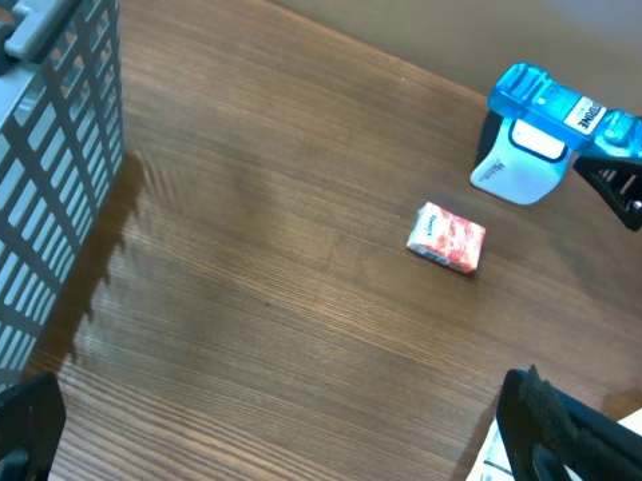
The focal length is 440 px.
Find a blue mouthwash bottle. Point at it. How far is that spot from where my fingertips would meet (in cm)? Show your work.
Where the fingertips would meet: pixel (278, 394), depth ≈ 9.5 cm
Blue mouthwash bottle: pixel (598, 131), depth ≈ 38.7 cm
Ahead = object depth − fingertip depth = 38.7 − 9.5 = 29.2 cm
Right of the fingertips ≈ 28.5 cm
Down from the fingertips ≈ -13.3 cm
Straight-line distance = √(ahead² + right² + down²) = √(29.2² + 28.5² + (-13.3)²) = 42.9 cm
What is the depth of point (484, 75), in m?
0.58
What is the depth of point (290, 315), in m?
0.43
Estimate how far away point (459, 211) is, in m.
0.52
